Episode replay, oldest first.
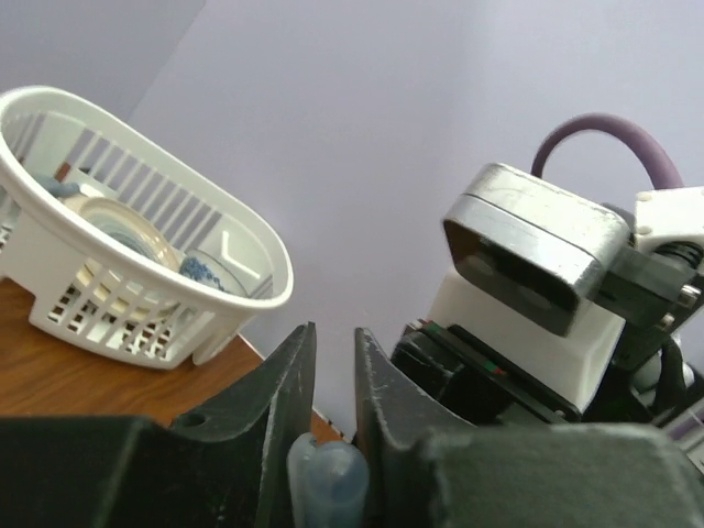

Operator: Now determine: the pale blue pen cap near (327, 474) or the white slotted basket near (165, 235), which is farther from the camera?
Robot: The white slotted basket
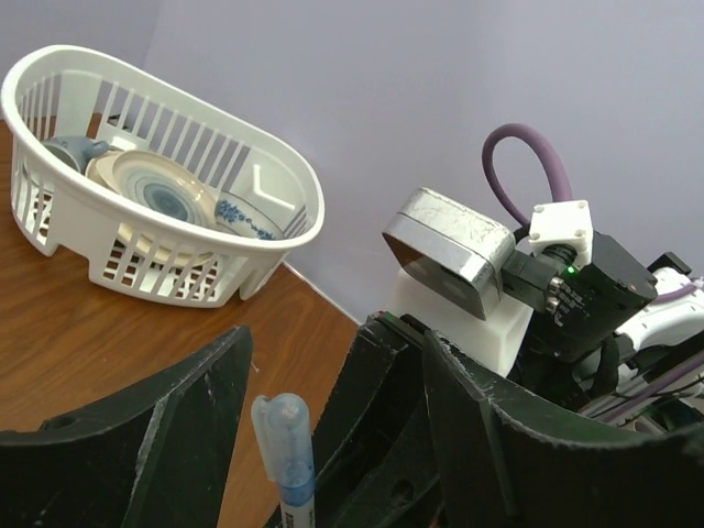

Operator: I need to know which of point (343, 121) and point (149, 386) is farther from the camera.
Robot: Point (343, 121)
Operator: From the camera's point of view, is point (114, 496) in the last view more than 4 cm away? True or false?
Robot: True
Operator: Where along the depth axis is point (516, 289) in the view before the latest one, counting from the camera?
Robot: About 12.2 cm
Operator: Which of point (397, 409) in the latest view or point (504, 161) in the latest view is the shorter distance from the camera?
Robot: Point (397, 409) in the latest view
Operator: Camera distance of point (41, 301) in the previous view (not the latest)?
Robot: About 44.3 cm
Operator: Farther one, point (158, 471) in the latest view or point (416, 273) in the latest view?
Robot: Point (416, 273) in the latest view
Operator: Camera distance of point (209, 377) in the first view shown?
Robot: About 60.6 cm
